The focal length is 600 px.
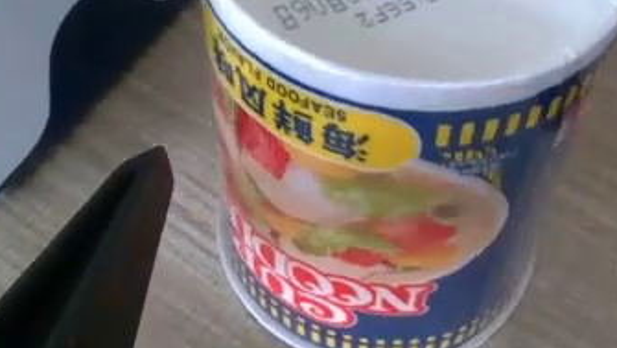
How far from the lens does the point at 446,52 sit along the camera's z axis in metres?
0.087

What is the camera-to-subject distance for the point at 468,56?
87mm

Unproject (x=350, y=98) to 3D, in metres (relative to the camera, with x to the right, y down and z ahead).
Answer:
(0.006, -0.011, 0.088)

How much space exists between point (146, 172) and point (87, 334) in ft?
0.130

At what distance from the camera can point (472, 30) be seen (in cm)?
8.8

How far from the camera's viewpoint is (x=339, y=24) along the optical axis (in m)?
0.088

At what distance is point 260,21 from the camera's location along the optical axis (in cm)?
8.8

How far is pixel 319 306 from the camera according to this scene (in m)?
0.141

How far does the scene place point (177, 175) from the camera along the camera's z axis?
0.192m

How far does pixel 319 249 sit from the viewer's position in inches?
4.88

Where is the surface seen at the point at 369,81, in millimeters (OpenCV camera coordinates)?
(9, -13, 86)

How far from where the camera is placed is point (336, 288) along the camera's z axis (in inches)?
5.25

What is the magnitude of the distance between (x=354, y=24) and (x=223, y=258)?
0.107 m

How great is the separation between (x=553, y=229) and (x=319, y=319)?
8.7 centimetres

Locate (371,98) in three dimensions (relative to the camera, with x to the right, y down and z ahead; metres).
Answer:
(0.009, -0.011, 0.087)

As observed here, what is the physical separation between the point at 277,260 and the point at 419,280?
32 millimetres
